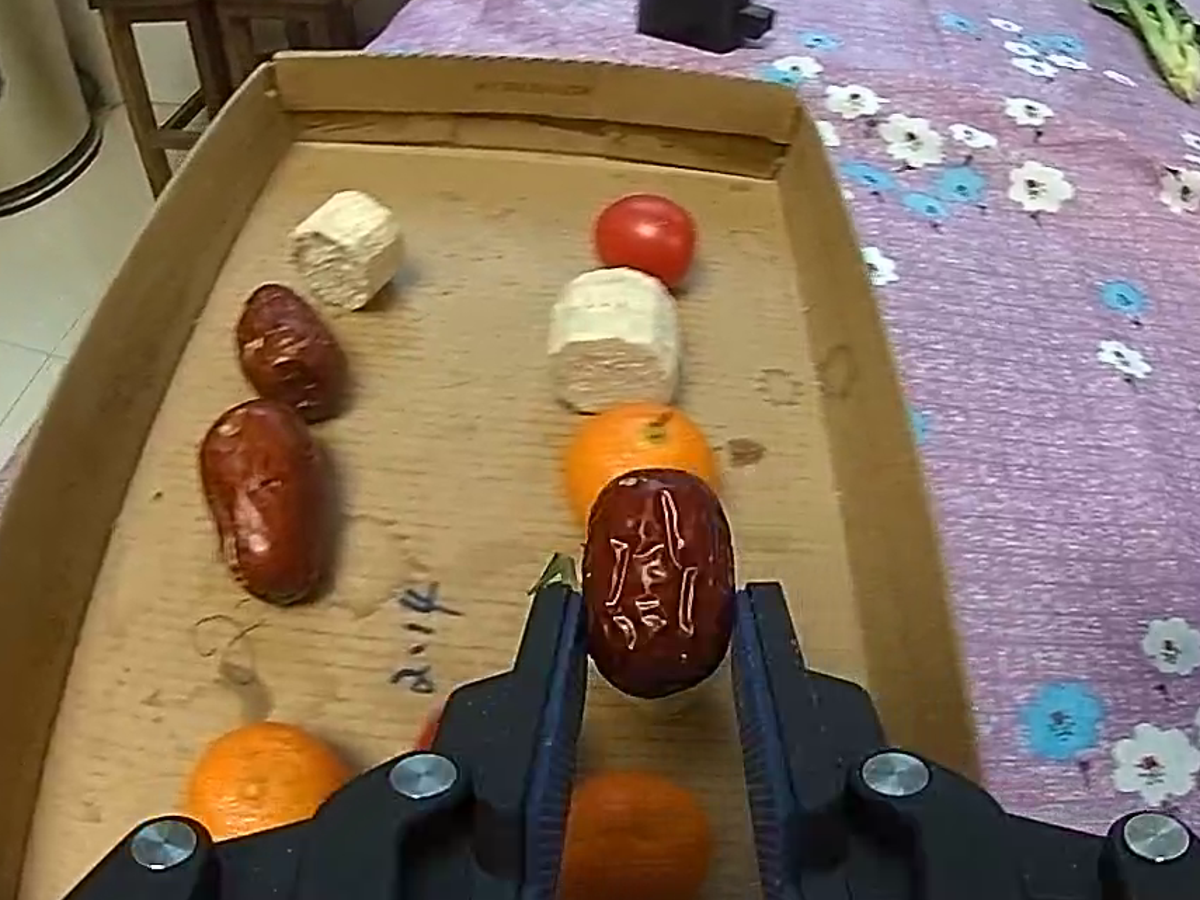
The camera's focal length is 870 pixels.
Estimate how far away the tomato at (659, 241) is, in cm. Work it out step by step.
Physical size ≈ 3.2 cm
Opposite edges: (597, 219), (694, 254)
Size in pixels = sqrt((694 - 597)^2 + (254 - 219)^2) = 103 px
Distance = focal length * physical size / size in pixels = 870 * 3.2 / 103 = 27.0 cm
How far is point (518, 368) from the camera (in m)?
0.244
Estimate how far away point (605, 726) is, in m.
0.177
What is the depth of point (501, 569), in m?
0.200
